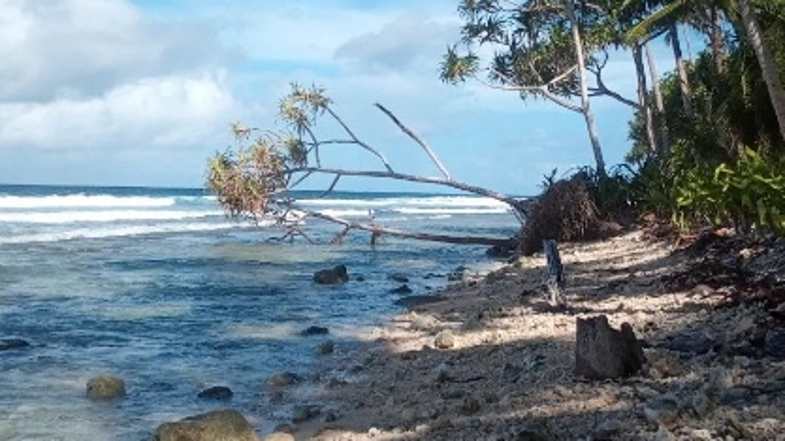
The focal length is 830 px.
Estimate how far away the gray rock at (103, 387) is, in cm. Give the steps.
Edges: (85, 387), (126, 387)
Actual size ≈ 40.0 cm
Size in the image = 126 - 85 = 41 px
Distance = focal length × actual size / size in the image = 830 × 40.0 / 41 = 809.8 cm
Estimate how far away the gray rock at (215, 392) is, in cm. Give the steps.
Edges: (198, 393), (233, 393)
Actual size ≈ 35.3 cm
Size in the image = 233 - 198 = 35 px
Distance = focal length × actual size / size in the image = 830 × 35.3 / 35 = 837.1 cm
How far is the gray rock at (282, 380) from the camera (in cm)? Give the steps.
Edges: (267, 381), (301, 377)
Actual size ≈ 36.0 cm
Size in the image = √((301 - 267)² + (381 - 377)²) = 34 px
Distance = focal length × actual size / size in the image = 830 × 36.0 / 34 = 878.8 cm
